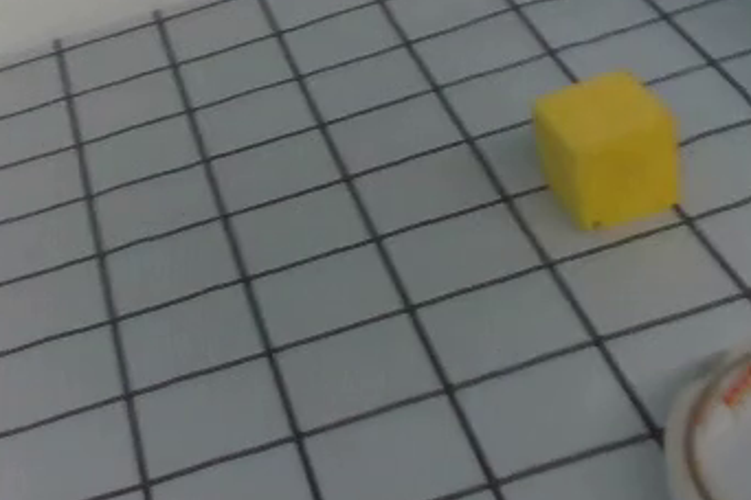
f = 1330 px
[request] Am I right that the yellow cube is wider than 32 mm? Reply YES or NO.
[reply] YES
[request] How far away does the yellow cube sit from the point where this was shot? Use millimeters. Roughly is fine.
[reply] About 464 mm
